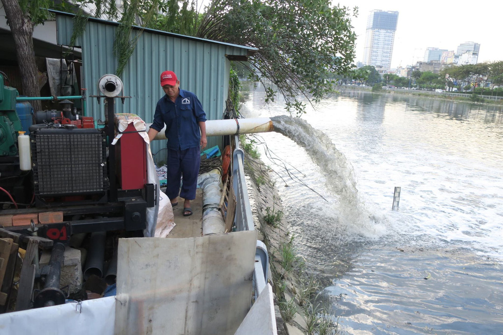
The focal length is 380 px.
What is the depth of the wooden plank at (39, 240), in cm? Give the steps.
Opposite edges: (23, 237), (52, 245)
True span: about 27.5 cm
Span in pixels = sqrt((52 - 23)^2 + (245 - 237)^2) = 30 px
Distance from the camera = focal length * true span / span in pixels = 380 * 27.5 / 30 = 348.3 cm
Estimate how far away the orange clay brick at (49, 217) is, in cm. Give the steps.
Opposite edges: (38, 218), (63, 216)
True span: about 24.1 cm
Span in pixels = sqrt((63 - 38)^2 + (218 - 216)^2) = 25 px
Distance from the camera = focal length * true span / span in pixels = 380 * 24.1 / 25 = 366.3 cm
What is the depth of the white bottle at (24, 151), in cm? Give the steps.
Opposite edges: (22, 131), (25, 171)
True span: about 36.2 cm
Span in pixels = sqrt((25 - 22)^2 + (171 - 131)^2) = 40 px
Distance from the camera = focal length * true span / span in pixels = 380 * 36.2 / 40 = 343.9 cm
